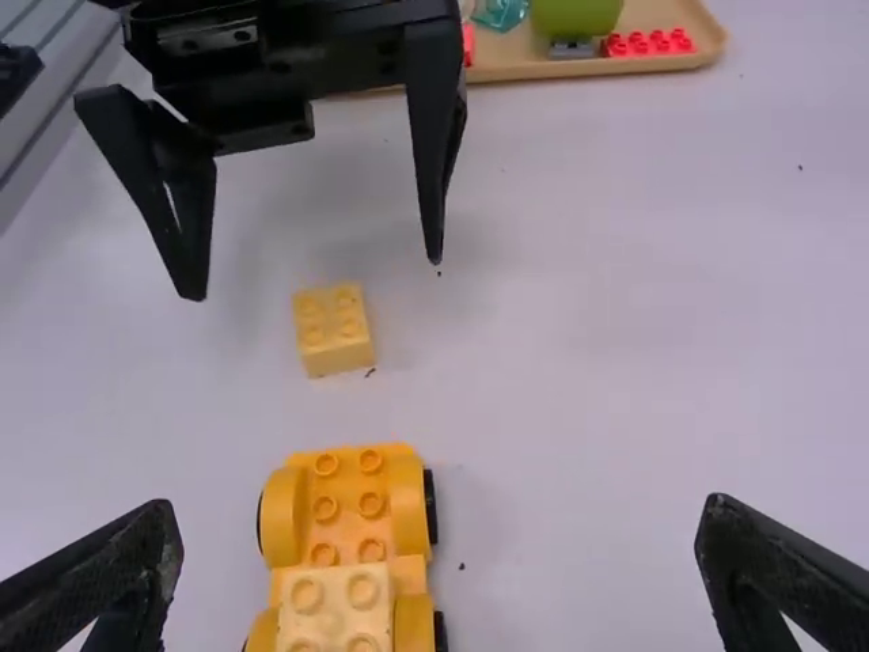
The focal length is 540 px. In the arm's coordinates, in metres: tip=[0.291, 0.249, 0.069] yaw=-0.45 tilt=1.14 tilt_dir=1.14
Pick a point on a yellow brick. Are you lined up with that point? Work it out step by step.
Yellow brick: at (336, 610)
Going straight down, the gripper lands at: (451, 624)
Error right in the image: about -0.031 m
Error up in the image: about 0.000 m
Image right, in the arm's axes = (cos(yaw), sin(yaw)) = (cos(-0.45), sin(-0.45)) = (0.900, -0.435)
Image up, in the arm's axes = (-sin(yaw), cos(yaw)) = (0.435, 0.900)
Move = error right * image right + error up * image up = -0.031 * (0.900, -0.435) + 0.000 * (0.435, 0.900) = (-0.028, 0.013) m
Target = tip + move = (0.291, 0.249) + (-0.028, 0.013) = (0.263, 0.262) m
Distance to move = sqrt((-0.028)^2 + 0.013^2) = 0.031 m
Lined up (within 0.02 m)? 0.031 >= 0.02, so no
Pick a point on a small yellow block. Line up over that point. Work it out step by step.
Small yellow block: at (333, 336)
Going straight down, the gripper lands at: (451, 624)
Error right in the image: about -0.049 m
Error up in the image: about 0.113 m
Image right, in the arm's axes = (cos(yaw), sin(yaw)) = (cos(-0.45), sin(-0.45)) = (0.900, -0.435)
Image up, in the arm's axes = (-sin(yaw), cos(yaw)) = (0.435, 0.900)
Move = error right * image right + error up * image up = -0.049 * (0.900, -0.435) + 0.113 * (0.435, 0.900) = (0.005, 0.123) m
Target = tip + move = (0.291, 0.249) + (0.005, 0.123) = (0.296, 0.372) m
Distance to move = sqrt(0.005^2 + 0.123^2) = 0.123 m
Already lined up (within 0.02 m)? 0.123 >= 0.02, so no
